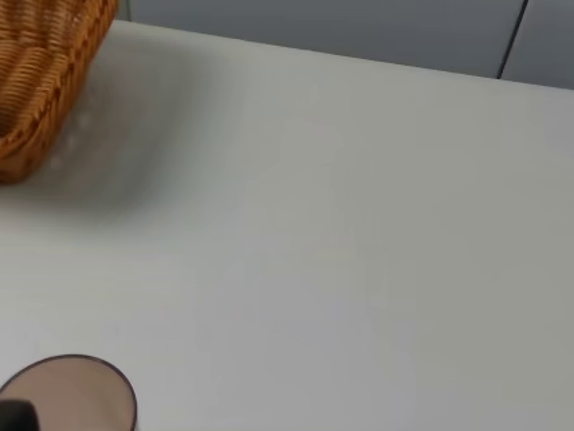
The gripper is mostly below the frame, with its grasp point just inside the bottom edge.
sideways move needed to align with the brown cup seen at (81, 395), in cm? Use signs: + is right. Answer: -12.5
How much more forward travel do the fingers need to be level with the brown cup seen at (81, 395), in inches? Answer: 10.3
